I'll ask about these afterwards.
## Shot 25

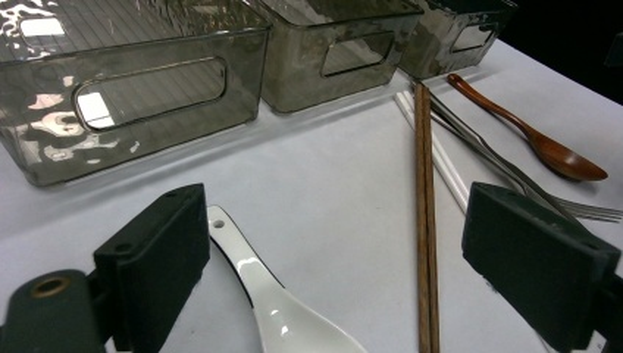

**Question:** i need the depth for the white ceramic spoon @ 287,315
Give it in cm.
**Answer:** 16.1 cm

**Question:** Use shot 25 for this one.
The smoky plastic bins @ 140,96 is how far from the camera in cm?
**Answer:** 17.7 cm

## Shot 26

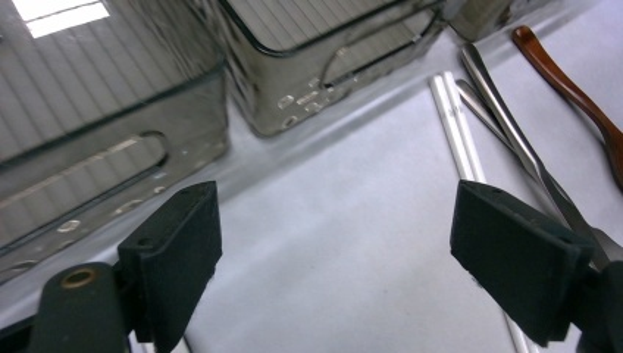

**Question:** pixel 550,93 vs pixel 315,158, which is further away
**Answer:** pixel 550,93

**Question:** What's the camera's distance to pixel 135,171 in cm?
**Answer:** 13.8 cm

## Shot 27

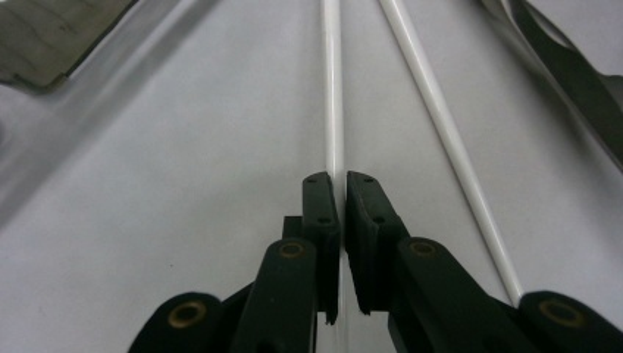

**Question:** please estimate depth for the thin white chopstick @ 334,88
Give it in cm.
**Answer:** 12.7 cm

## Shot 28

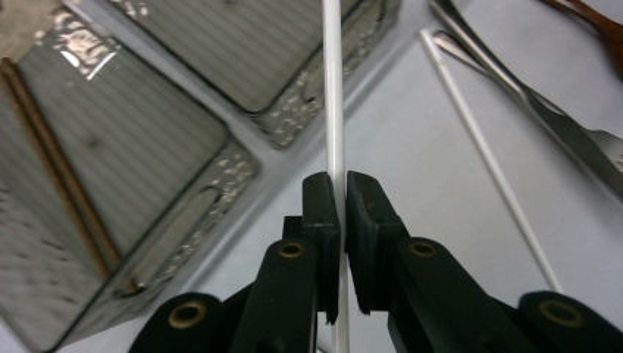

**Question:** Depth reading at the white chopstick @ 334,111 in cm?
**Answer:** 9.8 cm

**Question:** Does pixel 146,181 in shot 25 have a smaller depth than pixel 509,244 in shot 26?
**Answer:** no

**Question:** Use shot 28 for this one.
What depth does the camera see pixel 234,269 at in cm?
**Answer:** 23.6 cm

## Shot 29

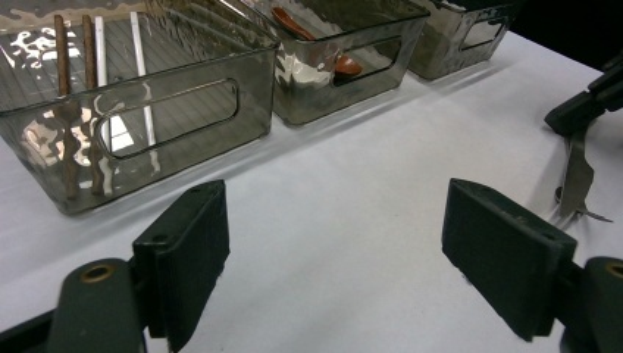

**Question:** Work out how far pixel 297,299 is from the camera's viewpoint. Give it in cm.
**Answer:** 17.4 cm

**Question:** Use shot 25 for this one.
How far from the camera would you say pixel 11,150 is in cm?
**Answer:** 15.7 cm

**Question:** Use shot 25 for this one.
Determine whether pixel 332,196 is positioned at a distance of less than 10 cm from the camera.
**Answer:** no

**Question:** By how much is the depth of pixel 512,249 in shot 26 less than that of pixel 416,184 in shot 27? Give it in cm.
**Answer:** 5.4 cm

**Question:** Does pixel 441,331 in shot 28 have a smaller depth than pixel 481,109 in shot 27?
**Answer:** yes

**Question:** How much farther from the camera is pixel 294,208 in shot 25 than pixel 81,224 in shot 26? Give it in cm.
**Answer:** 6.7 cm

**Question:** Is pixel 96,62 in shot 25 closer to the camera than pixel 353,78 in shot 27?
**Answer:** no

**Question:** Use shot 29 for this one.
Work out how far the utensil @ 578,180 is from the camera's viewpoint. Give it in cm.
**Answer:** 27.7 cm

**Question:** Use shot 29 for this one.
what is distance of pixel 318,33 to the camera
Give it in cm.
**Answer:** 40.0 cm

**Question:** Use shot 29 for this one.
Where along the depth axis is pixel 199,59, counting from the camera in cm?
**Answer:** 31.1 cm

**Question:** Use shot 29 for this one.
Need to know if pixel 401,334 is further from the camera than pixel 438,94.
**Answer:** no

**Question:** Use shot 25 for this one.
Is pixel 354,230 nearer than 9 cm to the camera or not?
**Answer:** no

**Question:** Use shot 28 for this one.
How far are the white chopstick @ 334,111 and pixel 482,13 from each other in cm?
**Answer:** 23.1 cm

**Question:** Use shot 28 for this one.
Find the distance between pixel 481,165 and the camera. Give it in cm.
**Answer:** 23.2 cm

